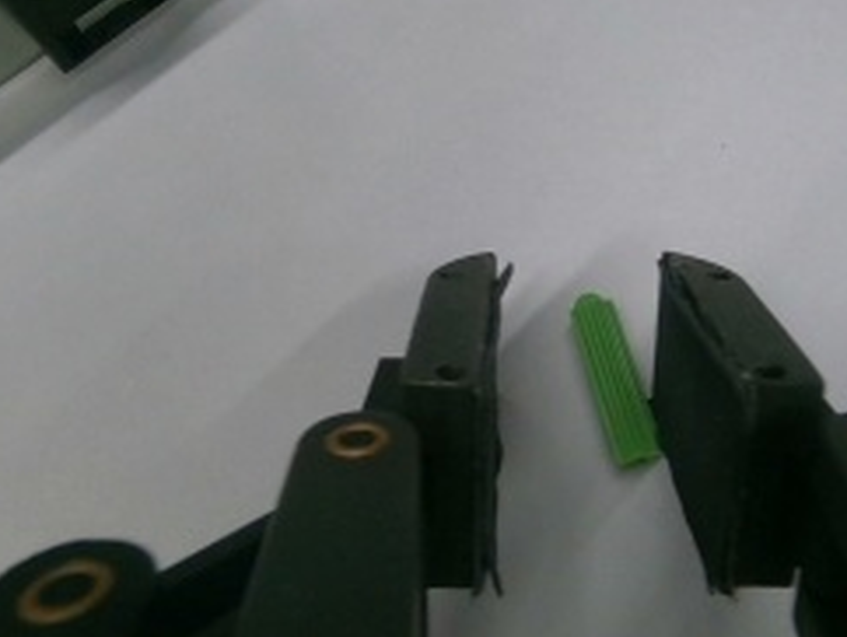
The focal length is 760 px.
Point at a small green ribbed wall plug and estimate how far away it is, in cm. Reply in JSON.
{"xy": [617, 379], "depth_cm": 11.0}
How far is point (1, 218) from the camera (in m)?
0.12
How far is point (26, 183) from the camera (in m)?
0.13
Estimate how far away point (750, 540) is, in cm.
7.2
